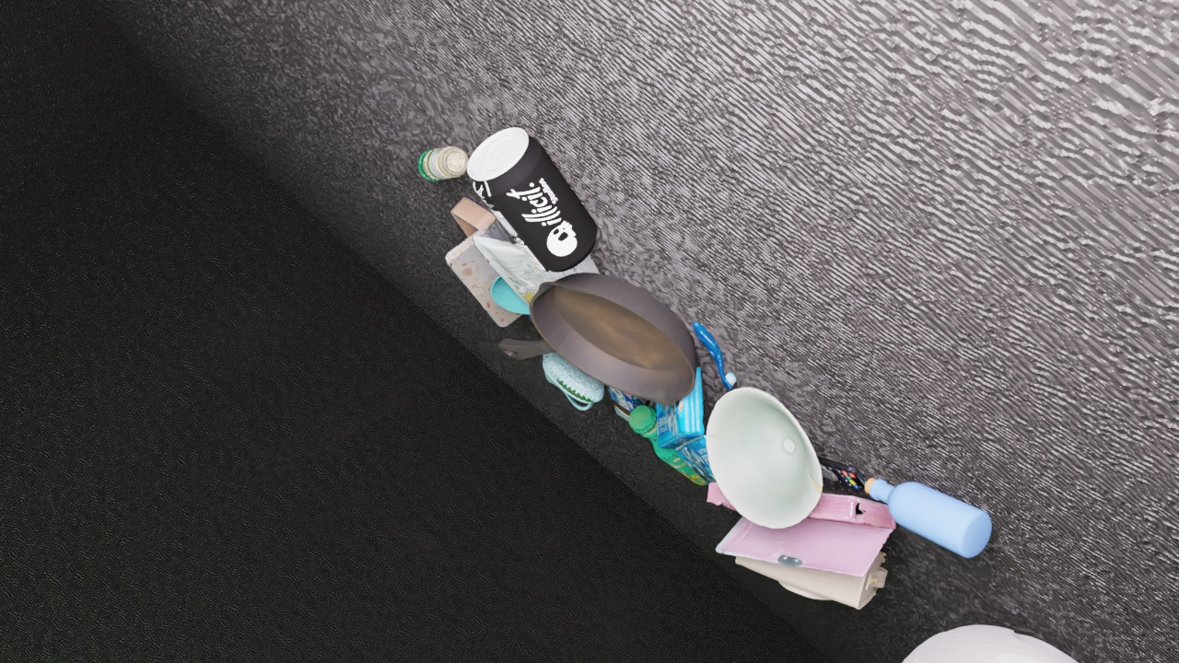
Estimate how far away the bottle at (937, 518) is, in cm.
85.5
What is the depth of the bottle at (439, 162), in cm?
109.0
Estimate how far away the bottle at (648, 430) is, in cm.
139.2
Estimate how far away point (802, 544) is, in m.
1.012
